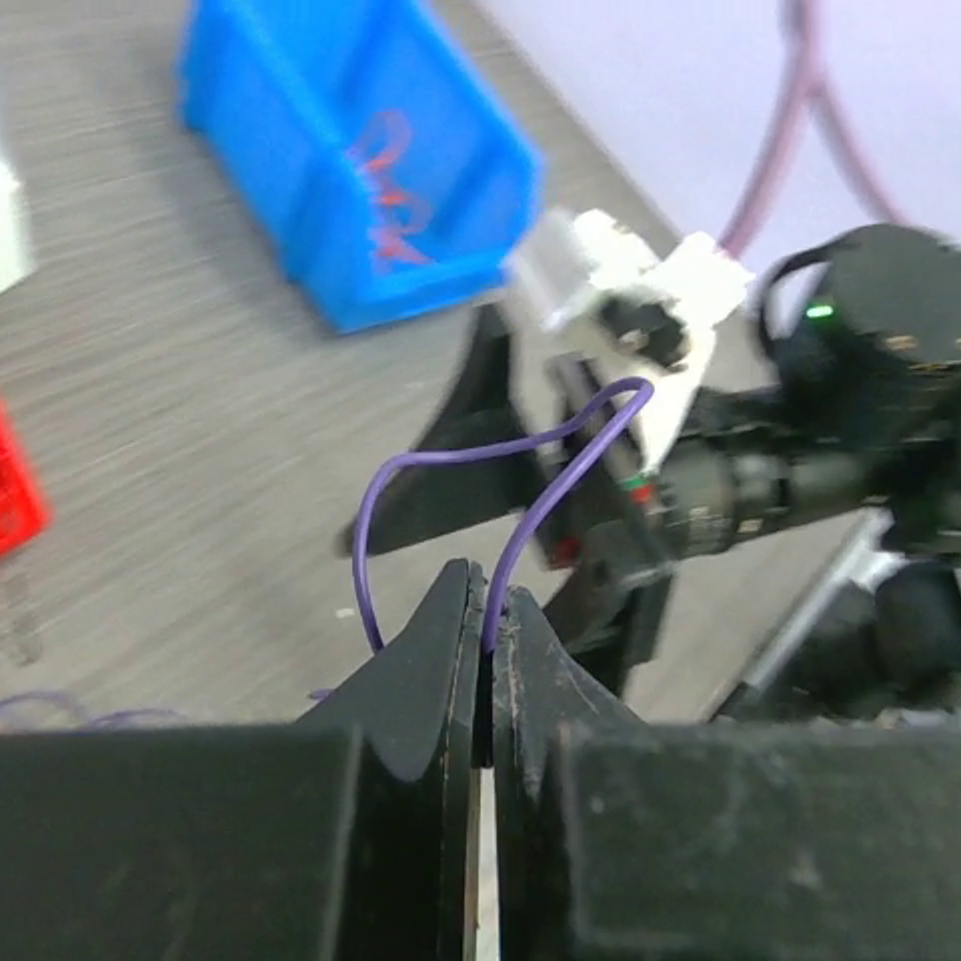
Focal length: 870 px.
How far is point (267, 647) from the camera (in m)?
0.454
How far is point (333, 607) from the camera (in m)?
0.483
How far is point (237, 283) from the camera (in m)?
0.556
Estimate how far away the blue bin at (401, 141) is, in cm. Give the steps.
True size ≈ 17.7 cm
Opposite edges: (251, 207), (466, 64)
Size in the image = √((466 − 251)² + (207 − 64)²) = 258 px
Distance = focal length × true size / size in the image = 870 × 17.7 / 258 = 59.7 cm
